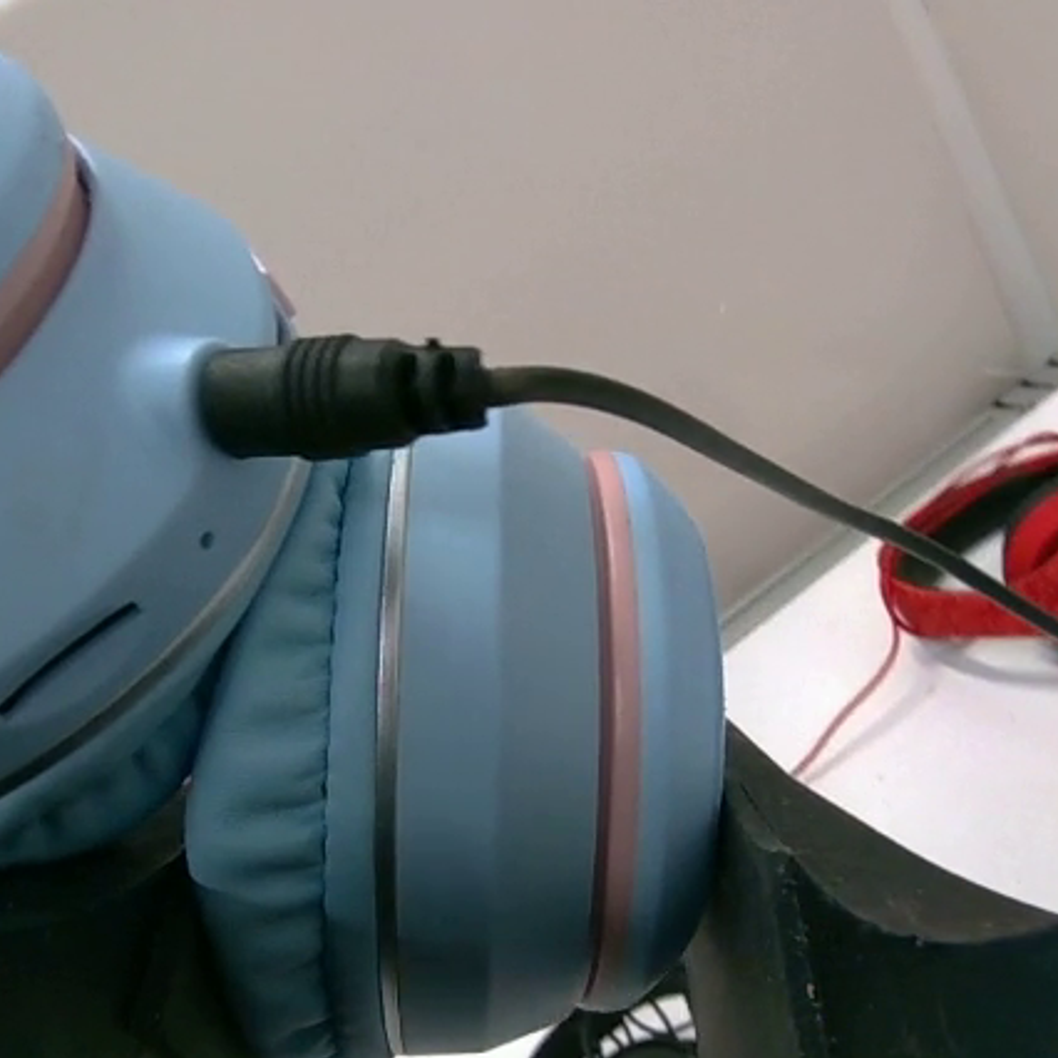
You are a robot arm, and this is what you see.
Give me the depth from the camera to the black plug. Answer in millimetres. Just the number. 80
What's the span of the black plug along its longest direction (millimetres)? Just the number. 24
